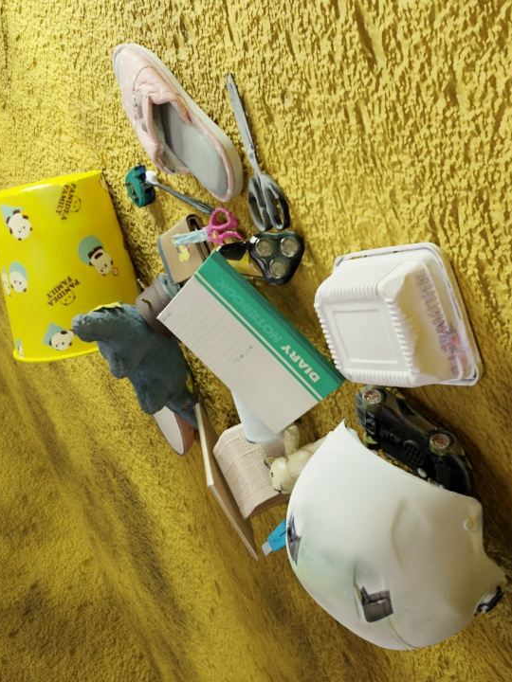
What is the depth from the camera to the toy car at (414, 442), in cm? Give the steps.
Opposite edges: (356, 405), (472, 472)
Actual size across the line of sight ~ 13.5 cm
Size in the image = sqrt((472 - 356)**2 + (472 - 405)**2) = 134 px
Focal length ~ 870 px
Distance from the camera = focal length * actual size / size in the image = 870 * 13.5 / 134 = 87.6 cm
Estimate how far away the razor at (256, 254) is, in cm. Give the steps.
Opposite edges: (218, 252), (304, 247)
Actual size across the line of sight ~ 9.8 cm
Size in the image = sqrt((304 - 218)**2 + (252 - 247)**2) = 86 px
Distance from the camera = focal length * actual size / size in the image = 870 * 9.8 / 86 = 99.1 cm
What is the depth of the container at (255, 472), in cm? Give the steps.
Opposite edges: (236, 425), (271, 507)
Actual size across the line of sight ~ 12.3 cm
Size in the image = sqrt((271 - 236)**2 + (507 - 425)**2) = 89 px
Distance from the camera = focal length * actual size / size in the image = 870 * 12.3 / 89 = 120.2 cm
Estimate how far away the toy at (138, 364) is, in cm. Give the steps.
Opposite edges: (94, 309), (196, 424)
Actual size across the line of sight ~ 22.5 cm
Size in the image = sqrt((196 - 94)**2 + (424 - 309)**2) = 154 px
Distance from the camera = focal length * actual size / size in the image = 870 * 22.5 / 154 = 127.1 cm
